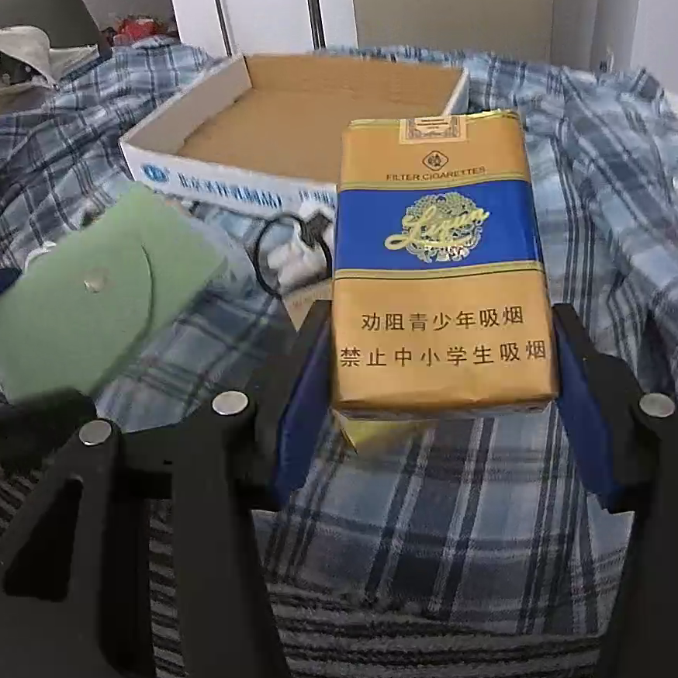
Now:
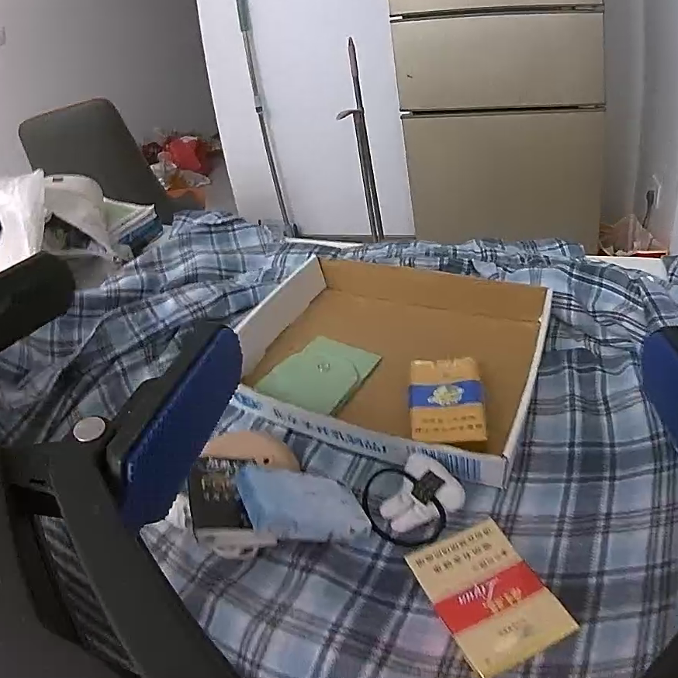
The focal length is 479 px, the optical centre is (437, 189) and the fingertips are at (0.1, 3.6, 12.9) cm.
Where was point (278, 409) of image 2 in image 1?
[183, 175]
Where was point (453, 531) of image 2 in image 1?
[336, 272]
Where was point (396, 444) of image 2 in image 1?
[291, 193]
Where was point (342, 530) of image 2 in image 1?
[222, 275]
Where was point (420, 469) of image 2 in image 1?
[310, 212]
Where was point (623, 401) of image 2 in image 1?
[537, 172]
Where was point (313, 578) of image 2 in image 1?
[188, 330]
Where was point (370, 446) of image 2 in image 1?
[267, 201]
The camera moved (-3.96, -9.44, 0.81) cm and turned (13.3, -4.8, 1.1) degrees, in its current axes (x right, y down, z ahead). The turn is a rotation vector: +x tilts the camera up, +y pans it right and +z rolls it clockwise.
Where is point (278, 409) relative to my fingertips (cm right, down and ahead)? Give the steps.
In image 1: (183, 175)
Lens distortion: too large to triangulate
Depth by eye ≈ 30.6 cm
Right of the camera ≈ -11.5 cm
Down from the camera ≈ 15.9 cm
Offset = (right, down, depth) − fingertips = (-11.5, 15.9, 30.6) − (0.1, 3.6, 12.9) = (-11.6, 12.3, 17.7) cm
Between the fingers? no
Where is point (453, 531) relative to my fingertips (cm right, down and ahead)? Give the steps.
In image 1: (336, 272)
Lens distortion: too large to triangulate
Depth by eye ≈ 23.8 cm
Right of the camera ≈ 1.0 cm
Down from the camera ≈ 20.9 cm
Offset = (right, down, depth) − fingertips = (1.0, 20.9, 23.8) − (0.1, 3.6, 12.9) = (0.9, 17.3, 10.9) cm
Between the fingers? no
